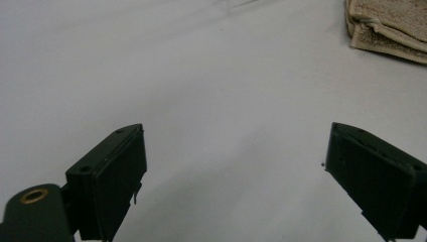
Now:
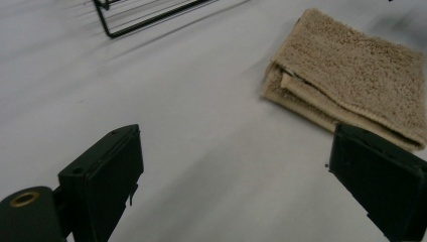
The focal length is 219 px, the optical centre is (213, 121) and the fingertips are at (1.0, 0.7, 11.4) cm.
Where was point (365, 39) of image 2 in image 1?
out of view
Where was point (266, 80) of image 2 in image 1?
[354, 33]
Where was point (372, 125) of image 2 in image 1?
out of view
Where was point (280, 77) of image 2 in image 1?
[367, 29]
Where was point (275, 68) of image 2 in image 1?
[358, 21]
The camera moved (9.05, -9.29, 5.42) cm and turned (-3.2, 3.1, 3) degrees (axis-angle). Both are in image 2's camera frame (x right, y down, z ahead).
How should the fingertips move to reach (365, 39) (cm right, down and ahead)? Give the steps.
Match in image 1: out of view, so can't triangulate
Depth by eye ≈ 22.2 cm
Right of the camera = (x − centre x) × depth / focal length = (365 − 213) × 22.2 / 219 = 15.4 cm
Down from the camera = (y − centre y) × depth / focal length = (39 − 121) × 22.2 / 219 = -8.3 cm
From the fingertips = (right, down, depth) − fingertips = (15.4, -8.3, 22.2) − (1.0, 0.7, 11.4) = (14.4, -9.0, 10.8) cm
Is that point where the fingertips would close? no
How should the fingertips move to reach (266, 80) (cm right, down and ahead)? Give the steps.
Match in image 1: (354, 33)
Lens distortion: small
Corrected for the turn = (354, 33) rotated by (3.2, -3.1, -3) degrees = (336, 15)
Disparity in x = 336 − 266 = 70 px
Pixels from centre = 336 − 213 = 123 px
Depth = (focal length × move right − pixels from centre × move ahead) / disparity = (219 × 9.05 − 123 × 5.42) / 70 = (1981.95 − 666.66) / 70 = 1315.29 / 70 = 18.8 cm
Right of the camera = (x − centre x) × depth / focal length = (266 − 213) × 18.8 / 219 = 4.5 cm
Down from the camera = (y − centre y) × depth / focal length = (80 − 121) × 18.8 / 219 = -3.5 cm
From the fingertips = (right, down, depth) − fingertips = (4.5, -3.5, 18.8) − (1.0, 0.7, 11.4) = (3.5, -4.2, 7.4) cm
Is that point where the fingertips would close? no
